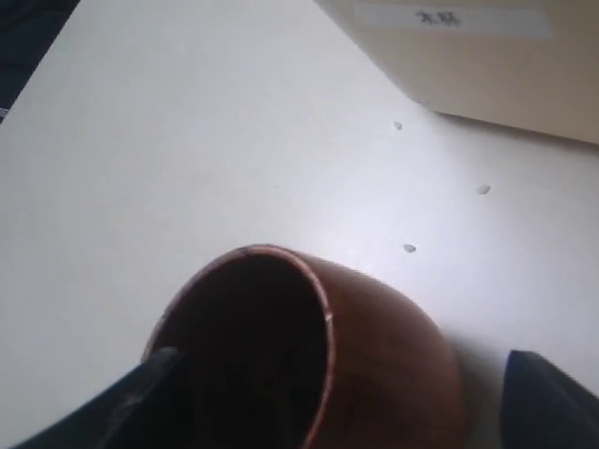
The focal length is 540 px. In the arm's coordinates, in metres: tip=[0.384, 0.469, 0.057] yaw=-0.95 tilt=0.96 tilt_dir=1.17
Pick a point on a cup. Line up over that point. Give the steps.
Cup: at (330, 420)
Going straight down, the gripper lands at: (350, 386)
Offset right in the picture ≈ 0.000 m
Offset up in the picture ≈ -0.009 m
Picture right, in the arm's axes = (cos(yaw), sin(yaw)) = (cos(-0.95), sin(-0.95)) = (0.582, -0.813)
Picture up, in the arm's axes = (-sin(yaw), cos(yaw)) = (0.813, 0.582)
Move = offset right × picture right + offset up × picture up = 0.000 × (0.582, -0.813) + (-0.009) × (0.813, 0.582) = (-0.007, -0.005) m
Goal = tip + move = (0.384, 0.469) + (-0.007, -0.005) = (0.377, 0.464) m
Distance to move = √((-0.007)² + (-0.005)²) = 0.009 m
Lined up before the move (within 0.02 m)? 0.009 < 0.02, so yes
